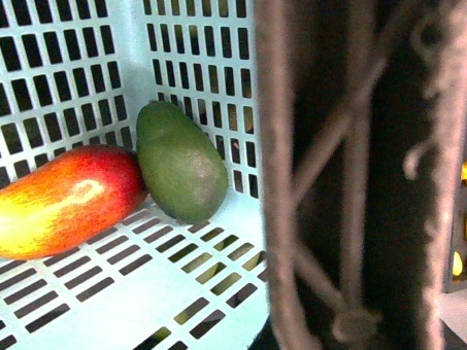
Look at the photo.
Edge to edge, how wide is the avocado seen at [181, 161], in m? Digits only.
0.054
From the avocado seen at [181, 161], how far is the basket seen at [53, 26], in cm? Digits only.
12.2
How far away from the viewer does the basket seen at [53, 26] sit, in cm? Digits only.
26.9
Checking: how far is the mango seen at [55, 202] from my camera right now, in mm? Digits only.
251
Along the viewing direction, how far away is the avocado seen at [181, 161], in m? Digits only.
0.278
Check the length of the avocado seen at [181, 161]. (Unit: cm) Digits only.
9.2
